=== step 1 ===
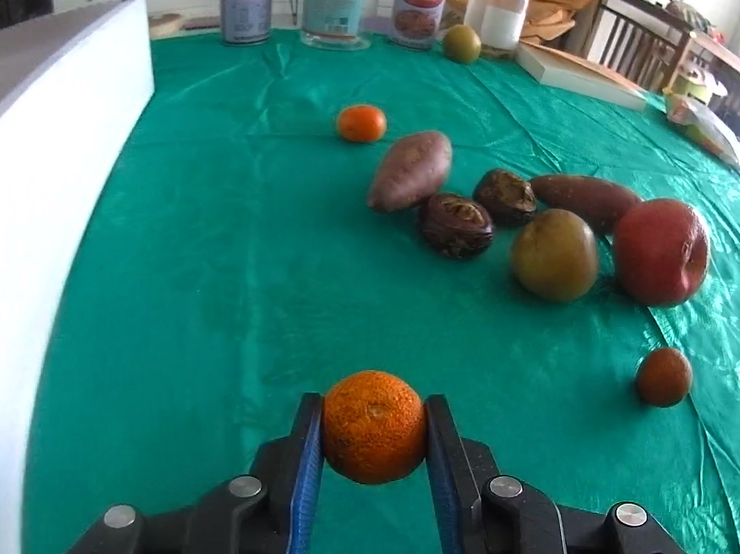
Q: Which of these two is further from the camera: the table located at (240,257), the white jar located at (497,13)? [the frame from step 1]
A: The white jar
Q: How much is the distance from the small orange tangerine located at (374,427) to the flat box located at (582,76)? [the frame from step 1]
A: 573 millimetres
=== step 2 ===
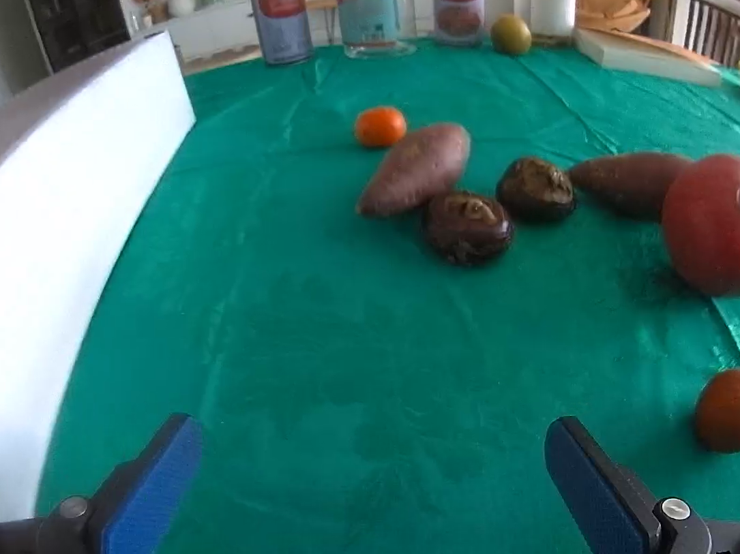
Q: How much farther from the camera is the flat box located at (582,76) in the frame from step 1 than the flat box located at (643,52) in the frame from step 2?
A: 95 millimetres
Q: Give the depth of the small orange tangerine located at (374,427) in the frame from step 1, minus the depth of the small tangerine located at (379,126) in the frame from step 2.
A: -147 millimetres
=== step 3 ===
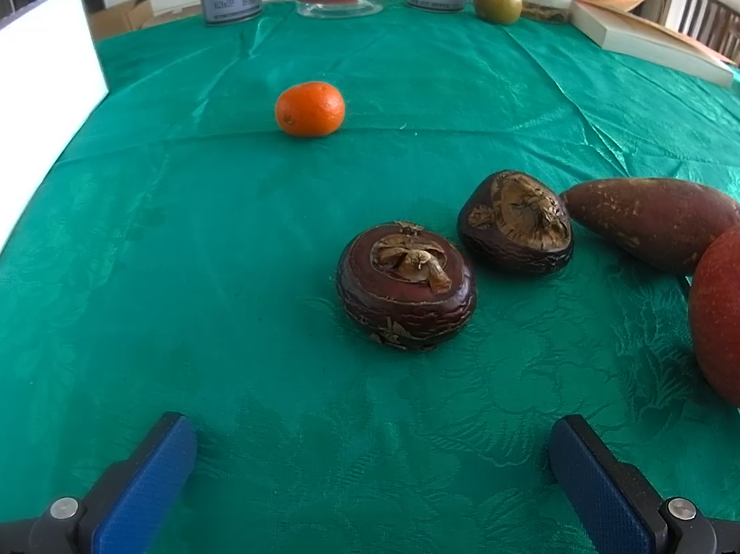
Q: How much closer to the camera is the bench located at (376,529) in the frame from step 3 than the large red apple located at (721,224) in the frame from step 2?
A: 31 millimetres
